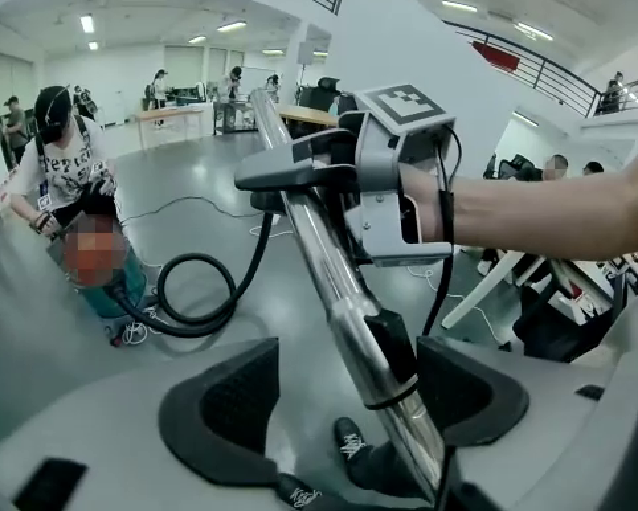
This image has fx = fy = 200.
Tell me: pixel column 467, row 98 or pixel column 490, row 334, which is nearer the camera?
pixel column 490, row 334
Of pixel column 368, row 78 and pixel column 182, row 159, which one is farther from the camera?
pixel column 368, row 78
Where in the image can you see a hose?
column 199, row 303
